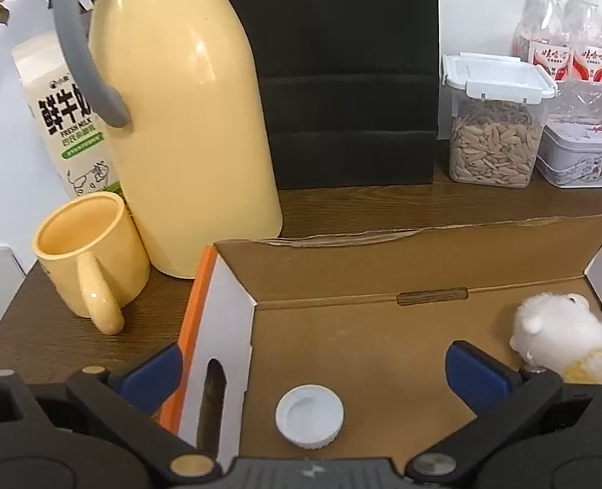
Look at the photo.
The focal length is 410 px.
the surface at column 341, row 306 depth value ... 32 cm
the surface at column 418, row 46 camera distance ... 36 cm
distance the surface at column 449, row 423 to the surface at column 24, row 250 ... 86 cm
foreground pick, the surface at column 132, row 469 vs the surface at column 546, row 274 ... the surface at column 132, row 469
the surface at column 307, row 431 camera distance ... 23 cm
